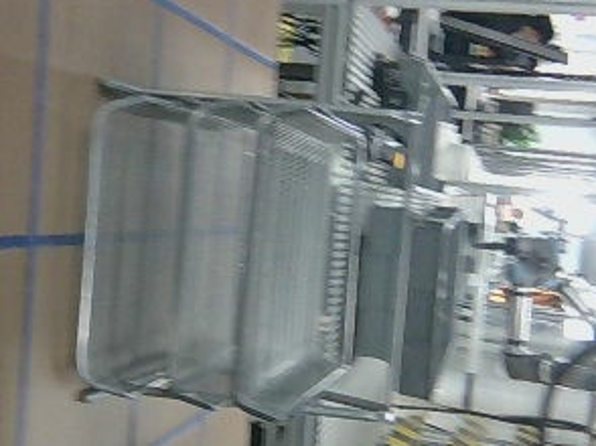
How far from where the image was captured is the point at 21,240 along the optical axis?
1.749ft

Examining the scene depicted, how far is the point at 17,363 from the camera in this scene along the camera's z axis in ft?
1.77

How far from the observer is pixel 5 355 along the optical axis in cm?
52.9

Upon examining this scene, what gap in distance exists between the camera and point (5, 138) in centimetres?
51.2

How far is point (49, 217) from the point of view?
555mm

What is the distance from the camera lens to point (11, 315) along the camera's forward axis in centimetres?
53.2

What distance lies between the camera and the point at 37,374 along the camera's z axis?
1.832 ft

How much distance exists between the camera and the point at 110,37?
1.975 ft
